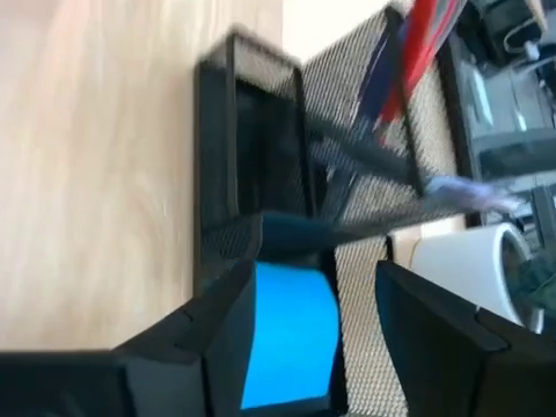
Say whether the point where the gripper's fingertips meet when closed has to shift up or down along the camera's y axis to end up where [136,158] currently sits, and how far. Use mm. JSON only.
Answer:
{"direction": "up", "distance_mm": 44}

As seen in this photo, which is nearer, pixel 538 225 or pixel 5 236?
pixel 5 236

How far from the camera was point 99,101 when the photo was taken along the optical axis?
0.575 feet

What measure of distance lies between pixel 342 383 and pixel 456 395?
19.5 centimetres

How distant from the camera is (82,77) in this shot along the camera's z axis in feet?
0.561

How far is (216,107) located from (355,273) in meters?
0.142

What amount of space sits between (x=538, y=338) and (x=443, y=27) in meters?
0.164

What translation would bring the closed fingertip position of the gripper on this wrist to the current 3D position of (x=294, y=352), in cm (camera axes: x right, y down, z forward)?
(-0.1, 6.3, 10.3)

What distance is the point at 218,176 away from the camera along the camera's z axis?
19.1cm

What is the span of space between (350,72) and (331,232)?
0.281ft

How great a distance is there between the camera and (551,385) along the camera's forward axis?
0.149ft

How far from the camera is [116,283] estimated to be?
16.6cm

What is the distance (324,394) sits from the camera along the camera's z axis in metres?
0.226

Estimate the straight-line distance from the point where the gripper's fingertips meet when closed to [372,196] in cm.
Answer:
8.9

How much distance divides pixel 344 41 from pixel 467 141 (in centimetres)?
33.8

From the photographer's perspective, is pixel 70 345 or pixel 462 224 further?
pixel 462 224

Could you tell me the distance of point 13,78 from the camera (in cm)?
15.5

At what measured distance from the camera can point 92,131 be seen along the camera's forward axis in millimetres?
173

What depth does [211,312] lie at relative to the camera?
71mm

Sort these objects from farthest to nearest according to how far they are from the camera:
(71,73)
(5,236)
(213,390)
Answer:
(71,73)
(5,236)
(213,390)

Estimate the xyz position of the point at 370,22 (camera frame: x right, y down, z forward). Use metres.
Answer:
(0.046, -0.093, 0.187)

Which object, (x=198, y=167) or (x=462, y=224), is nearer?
(x=198, y=167)

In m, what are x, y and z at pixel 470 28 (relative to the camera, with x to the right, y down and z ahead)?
(1.368, -1.278, 2.635)

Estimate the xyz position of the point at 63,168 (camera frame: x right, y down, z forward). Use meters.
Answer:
(-0.094, -0.017, 0.162)

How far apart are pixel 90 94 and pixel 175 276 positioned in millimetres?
95

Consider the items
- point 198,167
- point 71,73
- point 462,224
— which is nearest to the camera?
point 71,73

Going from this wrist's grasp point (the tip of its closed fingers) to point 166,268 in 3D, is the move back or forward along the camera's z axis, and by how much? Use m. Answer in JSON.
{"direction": "forward", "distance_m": 0.074}
